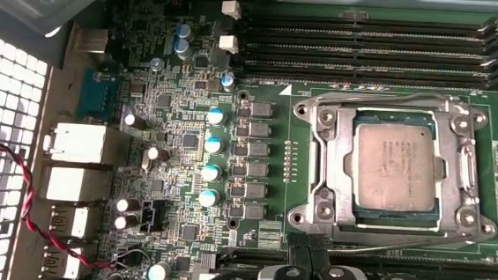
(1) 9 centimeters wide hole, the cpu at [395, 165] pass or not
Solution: Yes
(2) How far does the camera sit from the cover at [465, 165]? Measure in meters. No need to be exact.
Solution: 0.17 meters
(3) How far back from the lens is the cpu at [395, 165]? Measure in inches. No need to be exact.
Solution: 7 inches
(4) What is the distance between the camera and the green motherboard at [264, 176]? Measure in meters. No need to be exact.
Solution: 0.17 meters
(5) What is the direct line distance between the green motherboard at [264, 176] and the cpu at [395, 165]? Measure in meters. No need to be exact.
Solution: 0.06 meters
